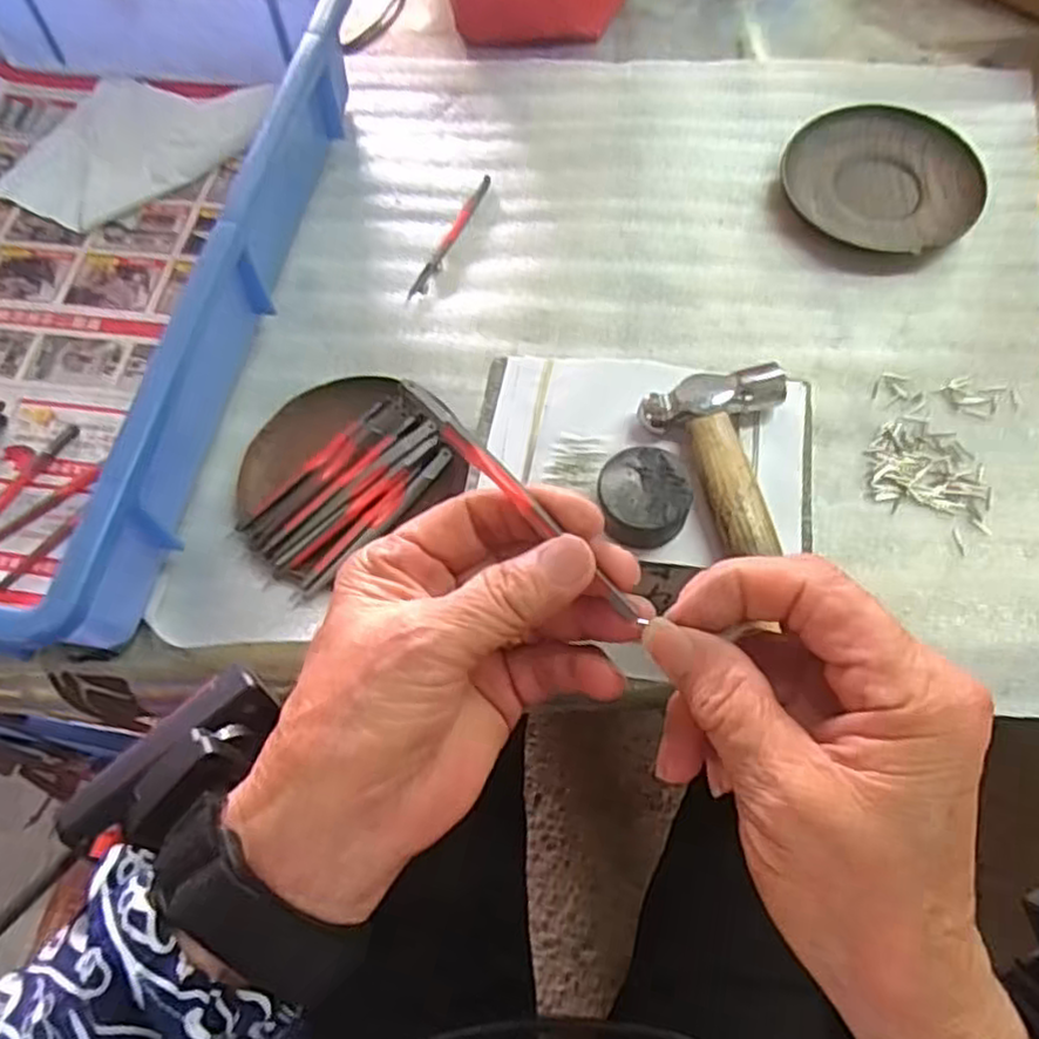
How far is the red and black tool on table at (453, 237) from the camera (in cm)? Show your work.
Opposite edges: (489, 175), (412, 299)
True span ≈ 8.9 cm
Span in pixels = √((489 − 412)² + (299 − 175)²) = 146 px
Focal length ≈ 780 px
Depth = focal length × true span ÷ span in pixels = 780 × 8.9 ÷ 146 = 47.5 cm
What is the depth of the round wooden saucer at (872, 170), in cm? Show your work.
Opposite edges: (780, 179), (987, 179)
True span ≈ 12.4 cm
Span in pixels = 987 − 780 = 207 px
Depth = focal length × true span ÷ span in pixels = 780 × 12.4 ÷ 207 = 46.7 cm
